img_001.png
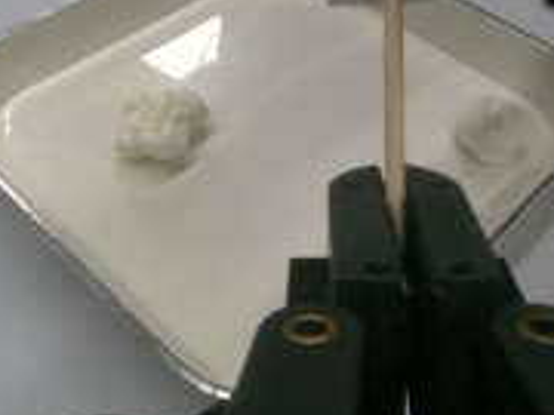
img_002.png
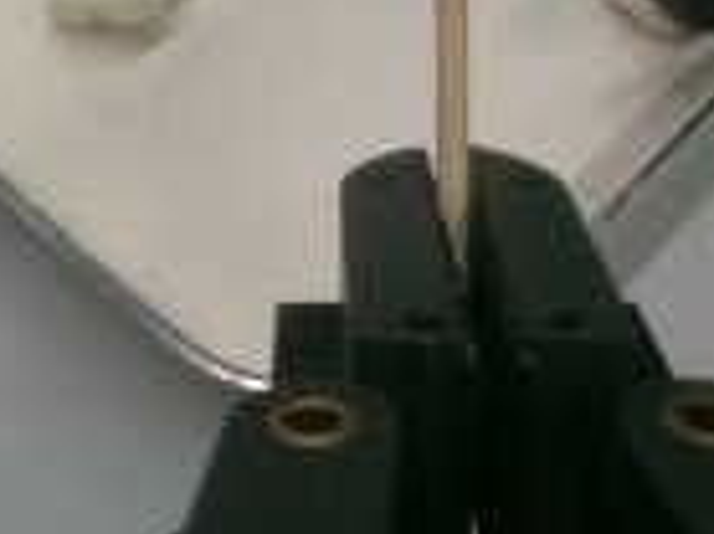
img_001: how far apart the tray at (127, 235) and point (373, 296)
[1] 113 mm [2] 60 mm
1
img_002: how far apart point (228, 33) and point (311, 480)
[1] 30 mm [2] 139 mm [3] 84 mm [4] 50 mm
2
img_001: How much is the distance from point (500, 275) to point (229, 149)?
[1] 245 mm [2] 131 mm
2
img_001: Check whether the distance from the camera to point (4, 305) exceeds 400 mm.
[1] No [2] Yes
1
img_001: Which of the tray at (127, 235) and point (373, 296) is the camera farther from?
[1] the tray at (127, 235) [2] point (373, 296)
1
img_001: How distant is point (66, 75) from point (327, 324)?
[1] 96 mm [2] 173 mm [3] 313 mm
2
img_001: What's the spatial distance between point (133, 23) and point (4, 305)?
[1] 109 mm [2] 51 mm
1
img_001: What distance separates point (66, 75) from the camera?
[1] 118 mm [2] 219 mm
2
